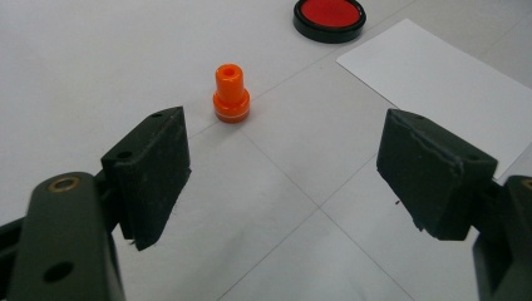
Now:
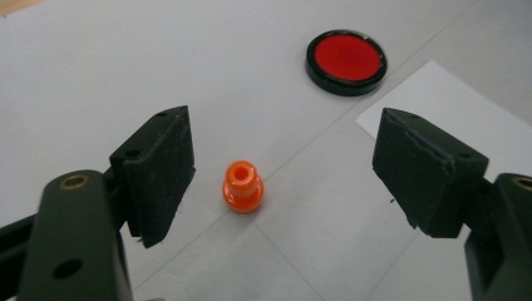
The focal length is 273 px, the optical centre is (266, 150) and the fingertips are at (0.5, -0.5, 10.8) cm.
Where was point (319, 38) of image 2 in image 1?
out of view
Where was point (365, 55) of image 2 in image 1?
[346, 10]
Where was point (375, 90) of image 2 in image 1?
[355, 40]
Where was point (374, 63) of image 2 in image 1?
[354, 14]
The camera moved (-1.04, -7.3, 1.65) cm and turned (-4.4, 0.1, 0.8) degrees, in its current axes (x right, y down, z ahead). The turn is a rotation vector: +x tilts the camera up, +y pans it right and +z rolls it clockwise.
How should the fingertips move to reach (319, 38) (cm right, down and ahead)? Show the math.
Match in image 1: out of view, so can't triangulate
Estimated depth ~ 23.8 cm
Right of the camera ~ 4.7 cm
Down from the camera ~ -9.9 cm
From the fingertips = (right, down, depth) - fingertips = (4.7, -9.9, 23.8) - (0.5, -0.5, 10.8) = (4.2, -9.4, 13.0) cm
Between the fingers? no
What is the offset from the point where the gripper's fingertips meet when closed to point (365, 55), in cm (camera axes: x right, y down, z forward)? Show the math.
Match in image 1: (346, 10)
Lens distortion: small
Corrected for the turn = (346, 10) rotated by (4.4, -0.1, -0.8) degrees = (347, -19)
Shift in y = -19 - 55 = -74 px
Pixels from centre = -19 - 150 = -169 px
Depth = (focal length * move down - pixels from centre * move ahead) / shift = (273 * (-7.3) - (-169) * 1.65) / (-74) = (-1992.9 - (-278.85)) / (-74) = -1714.05 / (-74) = 23.2 cm
Right of the camera = (x - centre x) * depth / focal length = (365 - 266) * 23.2 / 273 = 8.4 cm
Down from the camera = (y - centre y) * depth / focal length = (55 - 150) * 23.2 / 273 = -8.1 cm
From the fingertips = (right, down, depth) - fingertips = (8.4, -8.1, 23.2) - (0.5, -0.5, 10.8) = (7.9, -7.6, 12.4) cm
Between the fingers? no
